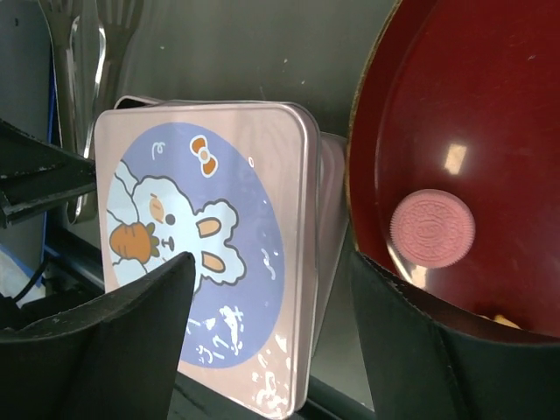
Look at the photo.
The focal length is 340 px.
Distance of the surface at column 100, row 267 from the lens in mm?
406
Distance of the surface at column 133, row 341 from the lens in mm?
82
Distance of the surface at column 155, row 289 from the lens in mm?
100
Distance of the surface at column 202, row 132 from the lens in mm?
197
Distance of the surface at column 17, row 180 from the lens in mm?
232
Distance of the surface at column 437, row 57 from the lens in mm?
185
